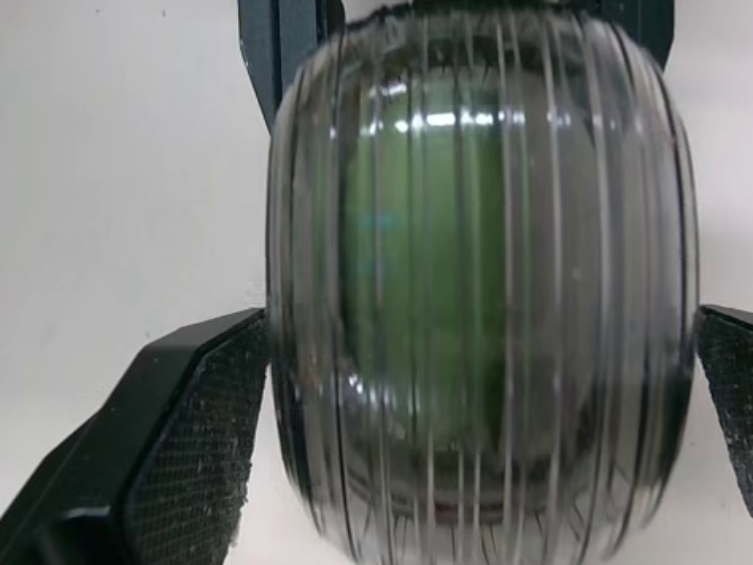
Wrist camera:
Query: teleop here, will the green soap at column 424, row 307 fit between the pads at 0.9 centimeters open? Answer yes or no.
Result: No
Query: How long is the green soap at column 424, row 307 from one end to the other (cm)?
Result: About 4.1 centimeters
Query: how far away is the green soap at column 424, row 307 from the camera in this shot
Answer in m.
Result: About 0.076 meters
